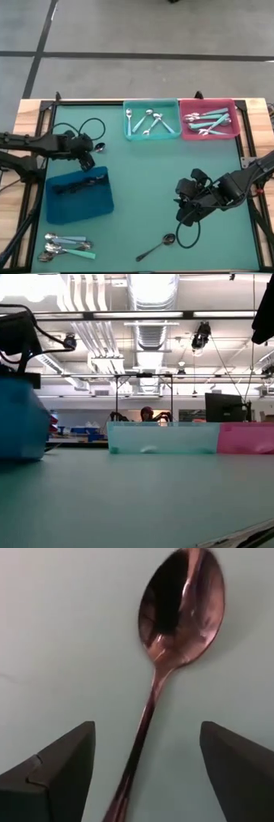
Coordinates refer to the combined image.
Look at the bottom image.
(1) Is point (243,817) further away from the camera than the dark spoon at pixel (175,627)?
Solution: No
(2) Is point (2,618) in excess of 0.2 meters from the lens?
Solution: No
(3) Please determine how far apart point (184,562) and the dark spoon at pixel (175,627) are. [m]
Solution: 0.029 meters
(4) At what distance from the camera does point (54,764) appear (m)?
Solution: 0.068 meters
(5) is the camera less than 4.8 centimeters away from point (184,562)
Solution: No
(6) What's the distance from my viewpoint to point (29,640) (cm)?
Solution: 14.5 centimeters
